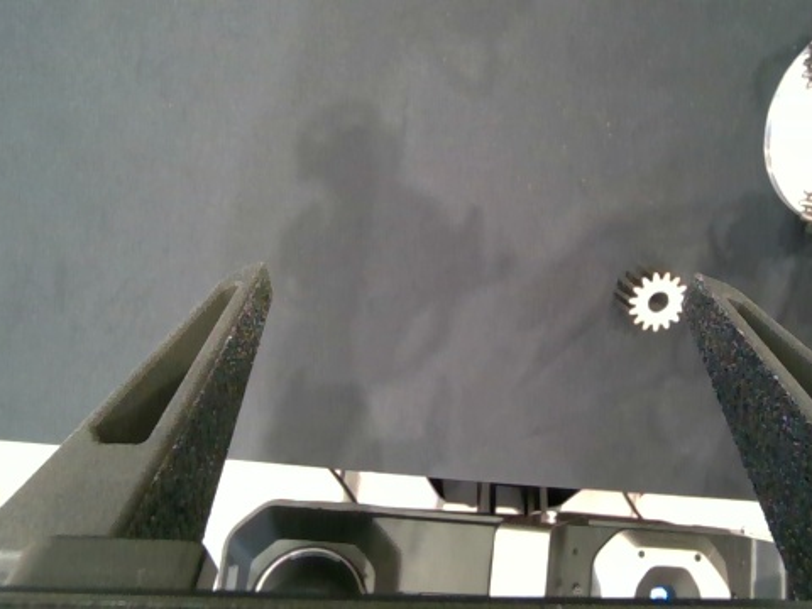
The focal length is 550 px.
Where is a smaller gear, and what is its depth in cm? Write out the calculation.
Position in the image: (648, 288)
Edges: (644, 329), (654, 271)
Size in the image = sqrt((654 - 644)^2 + (329 - 271)^2) = 59 px
Real size ≈ 4.1 cm
Depth = focal length * real size / size in the image = 550 * 4.1 / 59 = 38.2 cm
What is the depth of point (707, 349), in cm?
12.0
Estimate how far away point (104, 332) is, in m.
0.365
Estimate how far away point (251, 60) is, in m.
0.325
